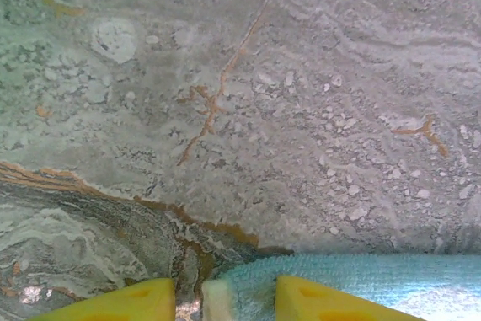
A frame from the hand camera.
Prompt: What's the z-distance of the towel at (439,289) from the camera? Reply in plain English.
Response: The estimated depth of the towel from the camera is 0.101 m.

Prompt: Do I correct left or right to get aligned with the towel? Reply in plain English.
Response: The towel lies to the gripper's right.

